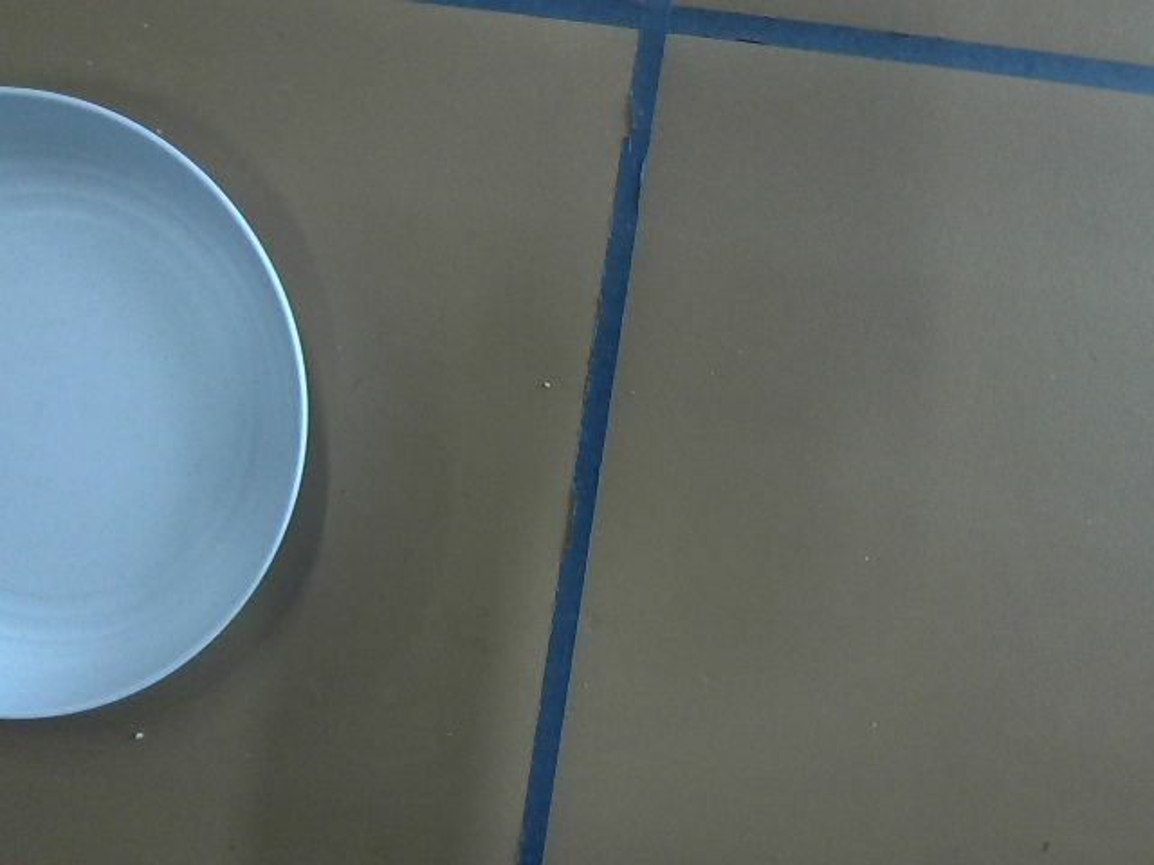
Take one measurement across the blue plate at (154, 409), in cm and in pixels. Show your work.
Physical size ≈ 19.7 cm
Edge pixels: (153, 136), (153, 682)
Size in the image = 682 − 136 = 546 px
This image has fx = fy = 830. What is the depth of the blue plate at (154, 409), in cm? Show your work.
Distance from the camera = focal length × physical size ÷ size in the image = 830 × 19.7 ÷ 546 = 29.9 cm
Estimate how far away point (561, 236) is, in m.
0.31
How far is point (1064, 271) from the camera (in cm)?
30.7
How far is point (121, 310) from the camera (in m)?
0.32
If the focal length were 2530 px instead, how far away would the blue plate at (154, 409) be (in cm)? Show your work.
Distance from the camera = focal length × physical size ÷ size in the image = 2530 × 19.7 ÷ 546 = 91.3 cm
